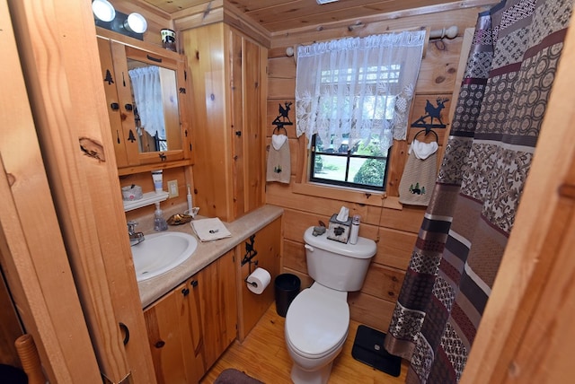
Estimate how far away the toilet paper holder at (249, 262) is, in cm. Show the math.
Opposite edges: (247, 238), (245, 284)
True span ≈ 30.9 cm
Span in pixels = √((247 − 245)² + (284 − 238)²) = 46 px
Focal length ≈ 220 px
Distance = focal length × true span ÷ span in pixels = 220 × 30.9 ÷ 46 = 147.8 cm
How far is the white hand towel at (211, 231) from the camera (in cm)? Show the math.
Opposite edges: (194, 232), (226, 227)
True span ≈ 20.7 cm
Span in pixels = √((226 − 194)² + (232 − 227)²) = 32 px
Distance = focal length × true span ÷ span in pixels = 220 × 20.7 ÷ 32 = 142.3 cm
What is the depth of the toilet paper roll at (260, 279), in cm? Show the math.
Opposite edges: (266, 270), (250, 291)
True span ≈ 18.0 cm
Span in pixels = √((266 − 250)² + (291 − 270)²) = 26 px
Distance = focal length × true span ÷ span in pixels = 220 × 18.0 ÷ 26 = 152.3 cm
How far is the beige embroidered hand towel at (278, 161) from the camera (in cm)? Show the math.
Opposite edges: (278, 134), (278, 182)
True span ≈ 37.4 cm
Span in pixels = 182 − 134 = 48 px
Distance = focal length × true span ÷ span in pixels = 220 × 37.4 ÷ 48 = 171.4 cm
